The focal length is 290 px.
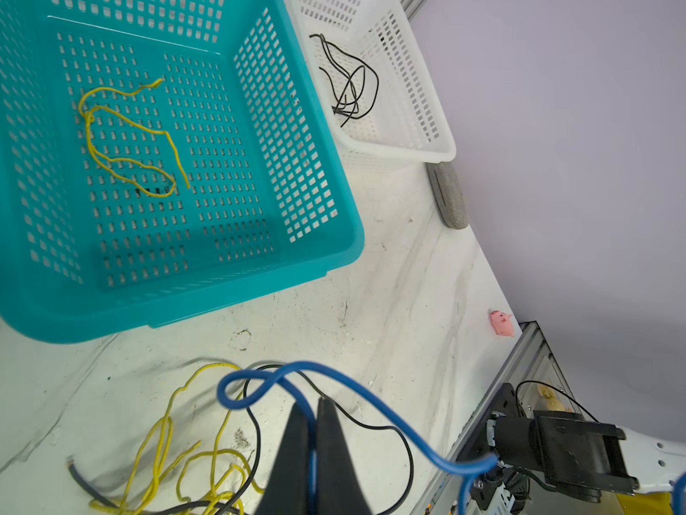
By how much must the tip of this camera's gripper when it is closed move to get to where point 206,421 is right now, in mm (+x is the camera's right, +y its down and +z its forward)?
(-114, 90, 159)

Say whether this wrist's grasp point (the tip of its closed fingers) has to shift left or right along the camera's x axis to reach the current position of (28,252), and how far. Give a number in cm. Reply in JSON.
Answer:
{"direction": "left", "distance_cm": 16.3}

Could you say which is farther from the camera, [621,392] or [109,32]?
[621,392]

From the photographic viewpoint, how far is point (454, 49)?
0.648 metres

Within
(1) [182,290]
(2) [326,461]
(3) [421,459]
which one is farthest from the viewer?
(3) [421,459]

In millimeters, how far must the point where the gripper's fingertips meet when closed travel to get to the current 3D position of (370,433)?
303

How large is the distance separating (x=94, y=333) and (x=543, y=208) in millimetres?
740

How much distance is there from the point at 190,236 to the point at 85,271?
0.091 metres

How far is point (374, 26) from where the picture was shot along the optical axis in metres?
0.546

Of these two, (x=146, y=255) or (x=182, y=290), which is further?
(x=146, y=255)

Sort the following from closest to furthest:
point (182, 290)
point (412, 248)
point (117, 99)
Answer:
point (182, 290) → point (117, 99) → point (412, 248)

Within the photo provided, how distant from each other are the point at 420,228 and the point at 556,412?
0.312 m

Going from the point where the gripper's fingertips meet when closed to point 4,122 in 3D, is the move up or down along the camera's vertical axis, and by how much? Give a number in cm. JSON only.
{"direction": "up", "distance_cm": 12.4}

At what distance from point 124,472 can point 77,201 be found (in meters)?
0.211

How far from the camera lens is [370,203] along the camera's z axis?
1.581 feet

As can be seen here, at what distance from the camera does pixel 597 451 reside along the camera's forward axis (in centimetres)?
37.5

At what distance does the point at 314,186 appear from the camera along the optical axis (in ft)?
1.028

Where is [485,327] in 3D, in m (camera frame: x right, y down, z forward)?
(0.263, 0.122, 0.577)

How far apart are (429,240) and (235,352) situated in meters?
0.397

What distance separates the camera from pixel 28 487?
0.177 m

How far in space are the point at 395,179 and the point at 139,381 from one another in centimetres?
47.4

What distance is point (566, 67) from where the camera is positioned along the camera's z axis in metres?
0.548

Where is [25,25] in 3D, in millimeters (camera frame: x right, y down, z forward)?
(-273, -187, 219)

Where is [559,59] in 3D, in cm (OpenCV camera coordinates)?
(37.9, -32.9, 55.0)

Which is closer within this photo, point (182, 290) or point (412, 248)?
point (182, 290)

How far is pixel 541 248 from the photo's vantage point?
0.658m

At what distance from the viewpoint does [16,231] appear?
0.136 m
